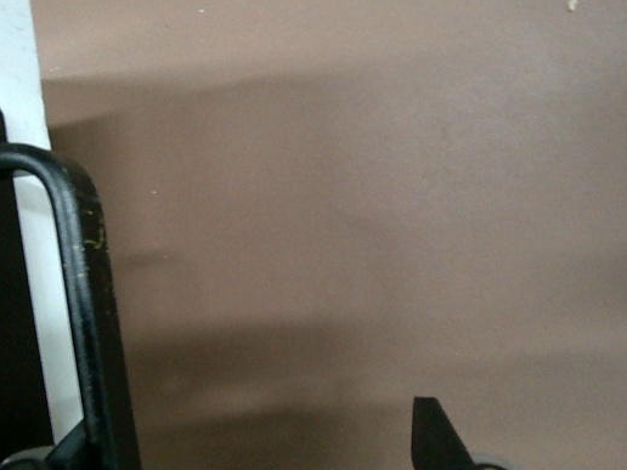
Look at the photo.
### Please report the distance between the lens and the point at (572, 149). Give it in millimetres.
The camera is 244 millimetres from the point at (572, 149).

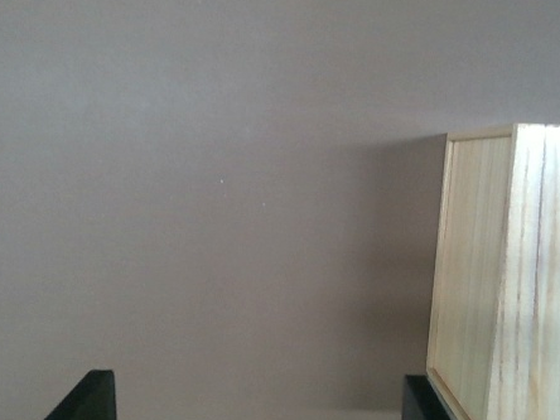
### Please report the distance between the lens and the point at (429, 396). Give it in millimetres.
The camera is 131 millimetres from the point at (429, 396).

